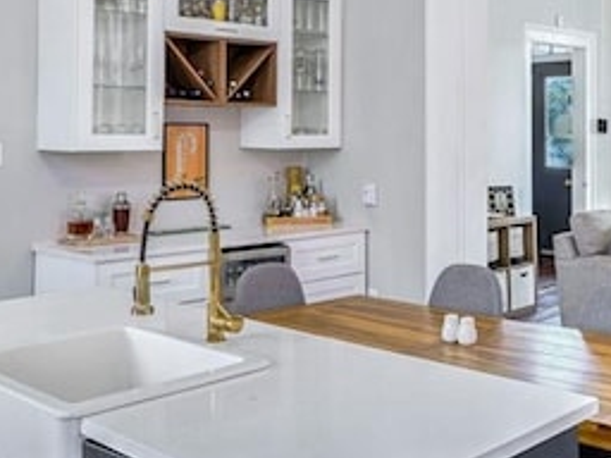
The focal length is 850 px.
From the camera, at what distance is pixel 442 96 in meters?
4.49

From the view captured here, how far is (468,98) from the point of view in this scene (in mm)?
4478

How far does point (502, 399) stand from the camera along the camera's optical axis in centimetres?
150

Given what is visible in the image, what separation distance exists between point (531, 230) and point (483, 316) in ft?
12.6

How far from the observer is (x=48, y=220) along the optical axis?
4.46 m

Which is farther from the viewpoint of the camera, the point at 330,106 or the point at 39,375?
the point at 330,106

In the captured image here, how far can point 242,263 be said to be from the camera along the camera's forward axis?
451 cm

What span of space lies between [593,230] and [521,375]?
10.7 ft

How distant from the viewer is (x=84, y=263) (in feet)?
13.4

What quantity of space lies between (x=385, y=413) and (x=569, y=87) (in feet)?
25.1

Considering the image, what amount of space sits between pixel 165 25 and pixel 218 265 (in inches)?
99.6

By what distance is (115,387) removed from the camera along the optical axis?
7.33 feet

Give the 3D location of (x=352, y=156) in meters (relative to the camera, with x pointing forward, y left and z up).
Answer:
(5.05, -0.28, 0.43)

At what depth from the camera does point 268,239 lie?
4594 millimetres

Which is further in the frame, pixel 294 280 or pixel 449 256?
pixel 449 256

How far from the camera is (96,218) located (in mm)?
4612

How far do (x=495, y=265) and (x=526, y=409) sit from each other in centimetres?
495

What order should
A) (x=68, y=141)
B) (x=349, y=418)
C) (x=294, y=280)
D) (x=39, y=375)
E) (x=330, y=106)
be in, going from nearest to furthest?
1. (x=349, y=418)
2. (x=39, y=375)
3. (x=294, y=280)
4. (x=68, y=141)
5. (x=330, y=106)

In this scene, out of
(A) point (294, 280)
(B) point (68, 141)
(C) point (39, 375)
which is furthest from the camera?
(B) point (68, 141)

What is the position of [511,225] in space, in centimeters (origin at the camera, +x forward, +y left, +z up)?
(636, -157, 2)

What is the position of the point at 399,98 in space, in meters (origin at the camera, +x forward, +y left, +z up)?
(4.73, -0.53, 0.73)

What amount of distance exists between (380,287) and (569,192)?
14.0 ft

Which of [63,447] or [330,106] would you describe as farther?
[330,106]
